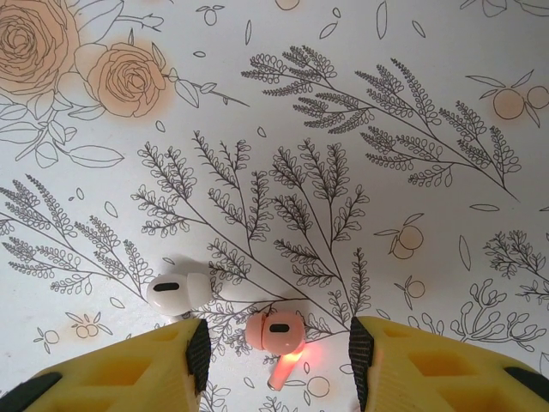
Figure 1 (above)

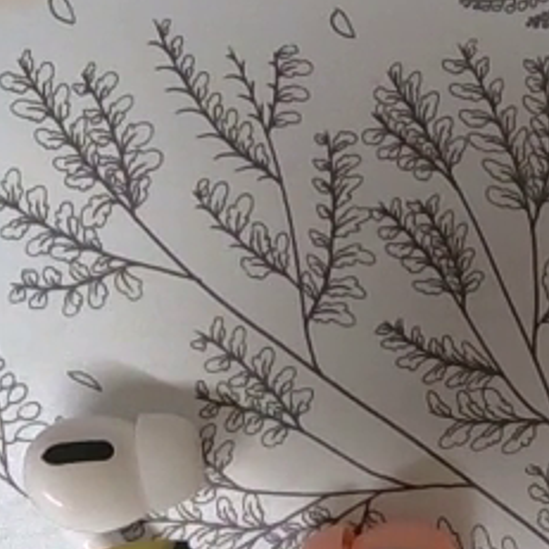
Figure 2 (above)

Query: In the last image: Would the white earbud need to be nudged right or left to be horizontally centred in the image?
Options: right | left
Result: right
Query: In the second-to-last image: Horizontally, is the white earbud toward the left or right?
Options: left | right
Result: left
